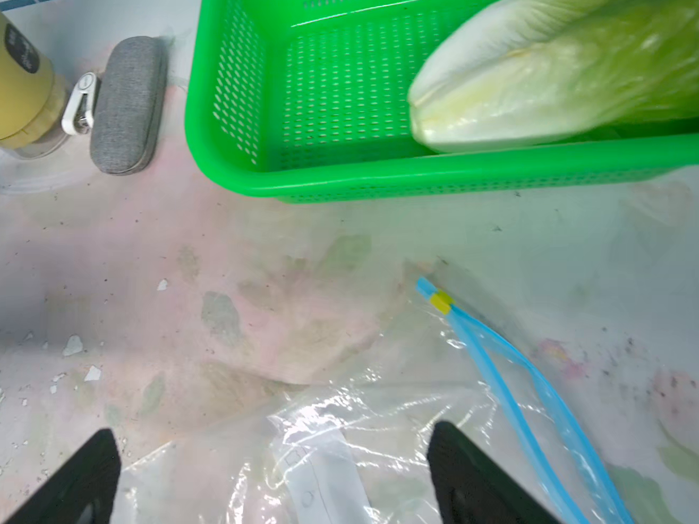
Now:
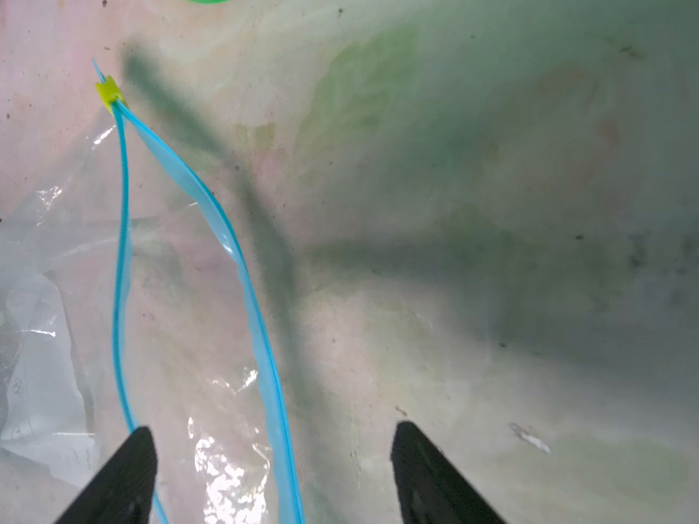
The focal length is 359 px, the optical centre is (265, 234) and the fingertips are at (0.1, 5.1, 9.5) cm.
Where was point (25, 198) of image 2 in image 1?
[133, 270]
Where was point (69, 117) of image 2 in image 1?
[182, 232]
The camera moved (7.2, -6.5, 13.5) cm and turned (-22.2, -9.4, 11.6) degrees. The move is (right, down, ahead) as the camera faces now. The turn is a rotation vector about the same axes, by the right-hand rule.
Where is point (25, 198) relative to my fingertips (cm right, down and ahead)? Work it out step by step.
Same point in image 1: (133, 270)
Lens distortion: small
Corrected for the turn = (133, 270) rotated by (22.2, 9.4, -11.6) degrees = (190, 150)
Shift in x = 190 − 25 = 165 px
Pixels from centre = 190 − 265 = -75 px
Depth = (focal length × move right − pixels from centre × move ahead) ÷ shift = (359 × 7.2 − (-75) × 13.5) ÷ 165 = (2584.8 − (-1012.5)) ÷ 165 = 3597.3 ÷ 165 = 21.8 cm
Right of the camera ≈ -14.6 cm
Down from the camera ≈ -2.0 cm
Offset = (right, down, depth) − fingertips = (-14.6, -2.0, 21.8) − (0.1, 5.1, 9.5) = (-14.7, -7.1, 12.3) cm
Between the fingers? no
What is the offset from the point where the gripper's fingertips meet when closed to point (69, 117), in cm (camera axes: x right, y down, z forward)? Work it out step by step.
Same point in image 1: (182, 232)
Lens distortion: small
Corrected for the turn = (182, 232) rotated by (22.2, 9.4, -11.6) degrees = (226, 100)
Shift in x = 226 − 69 = 157 px
Pixels from centre = 226 − 265 = -39 px
Depth = (focal length × move right − pixels from centre × move ahead) ÷ shift = (359 × 7.2 − (-39) × 13.5) ÷ 157 = (2584.8 − (-526.5)) ÷ 157 = 3111.3 ÷ 157 = 19.8 cm
Right of the camera ≈ -10.9 cm
Down from the camera ≈ -6.1 cm
Offset = (right, down, depth) − fingertips = (-10.9, -6.1, 19.8) − (0.1, 5.1, 9.5) = (-11.0, -11.2, 10.3) cm
Between the fingers? no
